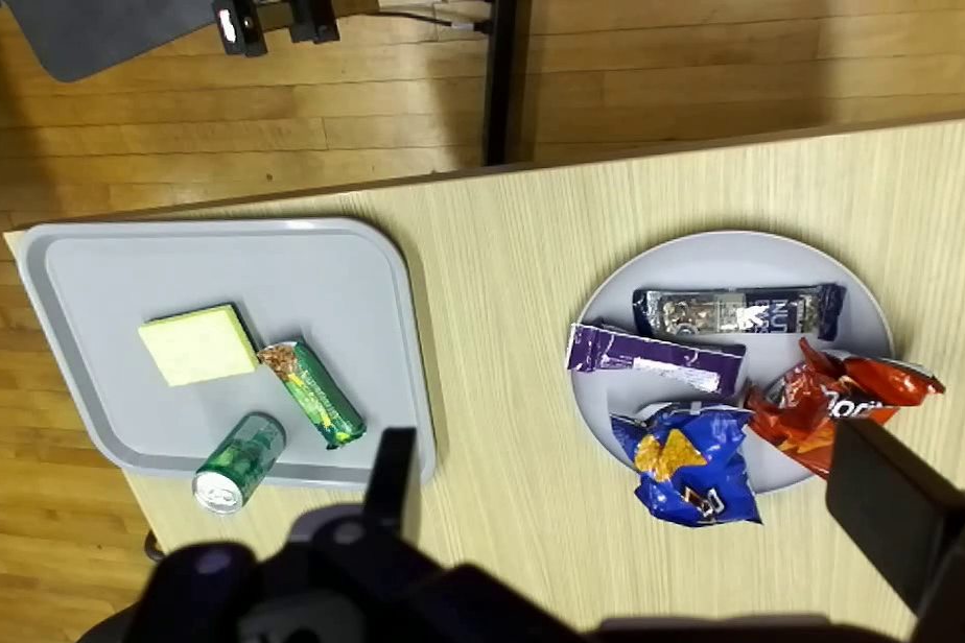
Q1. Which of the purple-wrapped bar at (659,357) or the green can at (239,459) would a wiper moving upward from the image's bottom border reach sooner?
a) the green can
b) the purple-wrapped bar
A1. a) the green can

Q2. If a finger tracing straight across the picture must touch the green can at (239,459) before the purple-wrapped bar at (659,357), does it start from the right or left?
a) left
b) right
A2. a) left

